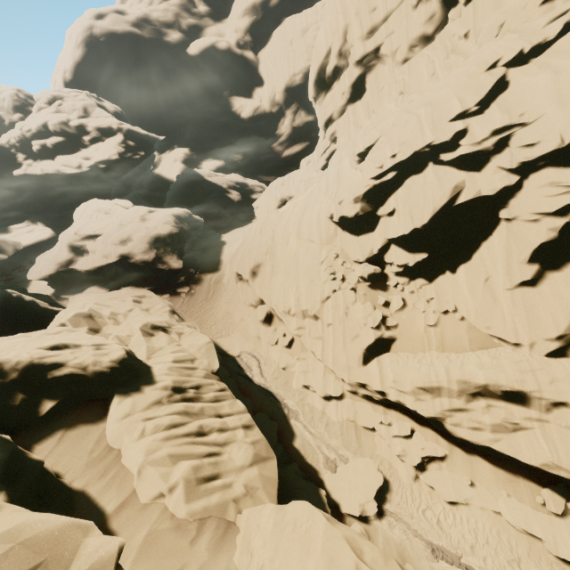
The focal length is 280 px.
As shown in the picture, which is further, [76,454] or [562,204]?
[562,204]

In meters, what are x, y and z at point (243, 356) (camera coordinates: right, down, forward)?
(-2.93, 5.07, 20.16)

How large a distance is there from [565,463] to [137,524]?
14325 millimetres

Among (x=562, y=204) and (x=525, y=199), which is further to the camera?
(x=525, y=199)

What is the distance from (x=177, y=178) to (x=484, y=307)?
59.9 metres

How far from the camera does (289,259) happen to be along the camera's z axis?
2222 cm

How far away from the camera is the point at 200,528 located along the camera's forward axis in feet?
26.4

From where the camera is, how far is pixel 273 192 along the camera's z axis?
32781mm

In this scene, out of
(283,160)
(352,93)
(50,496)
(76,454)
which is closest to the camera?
(50,496)

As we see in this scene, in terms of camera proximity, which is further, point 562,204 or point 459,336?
point 459,336

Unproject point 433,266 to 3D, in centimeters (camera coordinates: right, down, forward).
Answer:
(822, -101, 1579)

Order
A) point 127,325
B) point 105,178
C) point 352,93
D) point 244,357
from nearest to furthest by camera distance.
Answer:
point 127,325 < point 244,357 < point 352,93 < point 105,178

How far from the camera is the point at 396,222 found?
52.6 ft

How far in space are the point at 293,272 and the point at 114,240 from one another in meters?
20.2

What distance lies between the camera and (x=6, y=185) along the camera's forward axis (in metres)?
46.7

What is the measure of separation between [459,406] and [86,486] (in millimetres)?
13843

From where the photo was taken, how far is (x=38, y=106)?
4931 cm

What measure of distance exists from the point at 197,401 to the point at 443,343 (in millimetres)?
11839

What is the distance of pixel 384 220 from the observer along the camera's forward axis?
17016mm

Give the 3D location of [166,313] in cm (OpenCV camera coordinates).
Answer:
(-776, 190, 1873)

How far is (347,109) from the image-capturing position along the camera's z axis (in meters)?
33.6

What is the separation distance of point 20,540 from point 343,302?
49.0ft

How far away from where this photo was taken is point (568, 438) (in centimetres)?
1043
